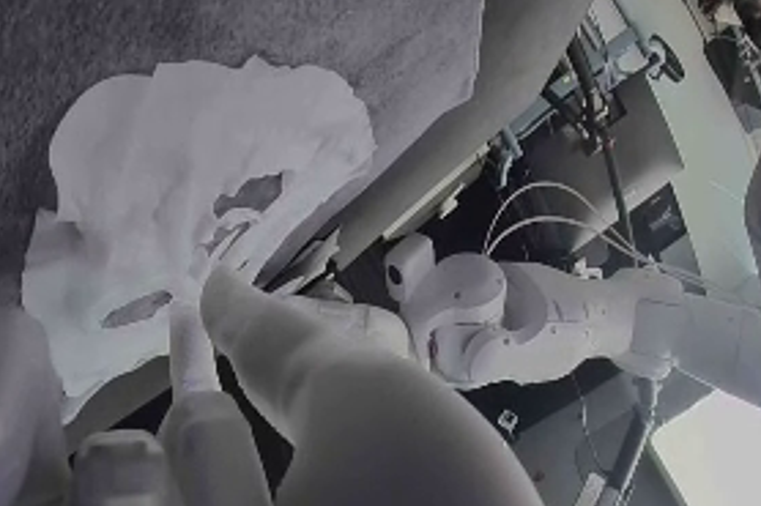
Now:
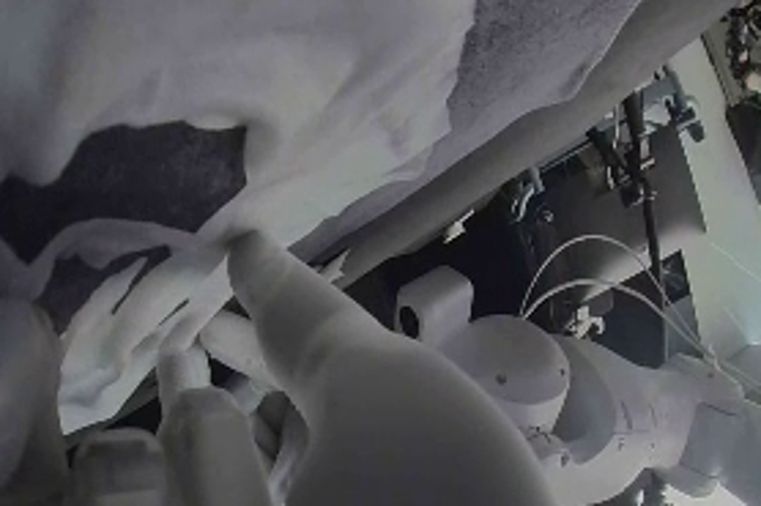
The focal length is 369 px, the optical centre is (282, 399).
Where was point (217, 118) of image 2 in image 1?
[269, 172]
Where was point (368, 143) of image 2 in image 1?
[331, 164]
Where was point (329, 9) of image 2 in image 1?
[303, 132]
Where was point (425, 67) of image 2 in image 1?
[349, 128]
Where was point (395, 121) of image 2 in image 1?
[343, 151]
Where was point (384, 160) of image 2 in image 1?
[343, 168]
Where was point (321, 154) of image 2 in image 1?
[308, 174]
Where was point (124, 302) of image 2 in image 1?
[220, 255]
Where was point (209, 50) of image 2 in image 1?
[269, 155]
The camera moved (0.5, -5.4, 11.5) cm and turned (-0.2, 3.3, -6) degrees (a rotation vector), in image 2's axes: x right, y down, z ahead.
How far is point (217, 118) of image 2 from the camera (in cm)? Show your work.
Same point in image 1: (269, 172)
Lens distortion: too large to triangulate
Depth by eye ≈ 5.7 cm
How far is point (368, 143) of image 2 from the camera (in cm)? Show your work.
Same point in image 1: (331, 164)
Lens distortion: too large to triangulate
Depth by eye ≈ 10.3 cm
